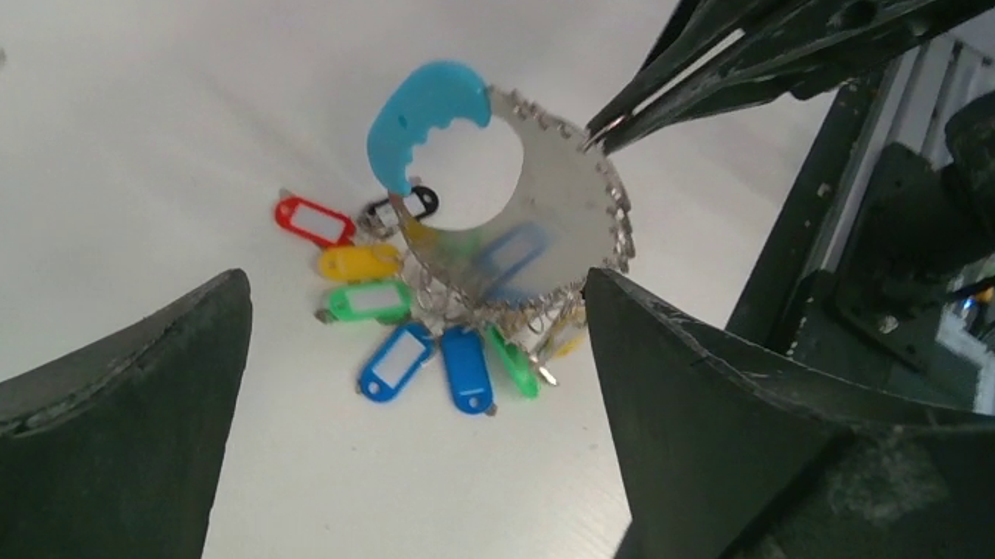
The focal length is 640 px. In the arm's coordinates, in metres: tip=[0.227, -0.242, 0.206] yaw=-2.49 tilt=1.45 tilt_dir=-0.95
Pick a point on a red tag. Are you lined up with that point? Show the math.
Red tag: pixel (323, 226)
Going straight down, the gripper lands at: (338, 457)
Error right in the image: about -0.017 m
Error up in the image: about 0.128 m
Image right, in the arm's axes = (cos(yaw), sin(yaw)) = (cos(-2.49), sin(-2.49)) = (-0.795, -0.606)
Image up, in the arm's axes = (-sin(yaw), cos(yaw)) = (0.606, -0.795)
Move = error right * image right + error up * image up = -0.017 * (-0.795, -0.606) + 0.128 * (0.606, -0.795) = (0.091, -0.091) m
Target = tip + move = (0.227, -0.242) + (0.091, -0.091) = (0.318, -0.333) m
Distance to move = sqrt(0.091^2 + (-0.091)^2) = 0.129 m
Lined up (within 0.02 m)? 0.129 >= 0.02, so no
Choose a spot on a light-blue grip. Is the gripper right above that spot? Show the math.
Light-blue grip: pixel (441, 95)
Going straight down, the gripper lands at: (338, 457)
Error right in the image: about 0.021 m
Error up in the image: about 0.115 m
Image right, in the arm's axes = (cos(yaw), sin(yaw)) = (cos(-2.49), sin(-2.49)) = (-0.795, -0.606)
Image up, in the arm's axes = (-sin(yaw), cos(yaw)) = (0.606, -0.795)
Move = error right * image right + error up * image up = 0.021 * (-0.795, -0.606) + 0.115 * (0.606, -0.795) = (0.053, -0.104) m
Target = tip + move = (0.227, -0.242) + (0.053, -0.104) = (0.280, -0.346) m
Distance to move = sqrt(0.053^2 + (-0.104)^2) = 0.117 m
Lined up (within 0.02 m)? 0.117 >= 0.02, so no
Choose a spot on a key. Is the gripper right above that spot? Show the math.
Key: pixel (381, 300)
Going straight down, the gripper lands at: (338, 457)
Error right in the image: about 0.017 m
Error up in the image: about 0.080 m
Image right, in the arm's axes = (cos(yaw), sin(yaw)) = (cos(-2.49), sin(-2.49)) = (-0.795, -0.606)
Image up, in the arm's axes = (-sin(yaw), cos(yaw)) = (0.606, -0.795)
Move = error right * image right + error up * image up = 0.017 * (-0.795, -0.606) + 0.080 * (0.606, -0.795) = (0.035, -0.074) m
Target = tip + move = (0.227, -0.242) + (0.035, -0.074) = (0.262, -0.316) m
Distance to move = sqrt(0.035^2 + (-0.074)^2) = 0.082 m
Lined up (within 0.02 m)? 0.082 >= 0.02, so no
